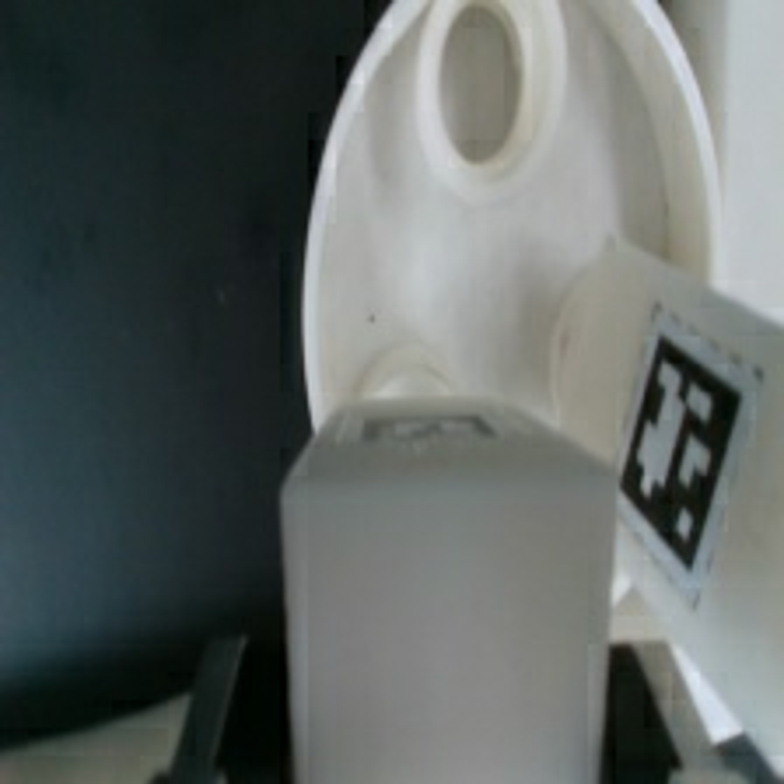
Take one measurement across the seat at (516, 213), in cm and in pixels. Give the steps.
Real size: about 9.7 cm
Edge pixels: (313, 213), (715, 213)
Size in pixels = 715 - 313 = 402 px
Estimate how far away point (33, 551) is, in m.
0.16
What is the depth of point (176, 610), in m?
0.17
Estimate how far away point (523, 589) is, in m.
0.07
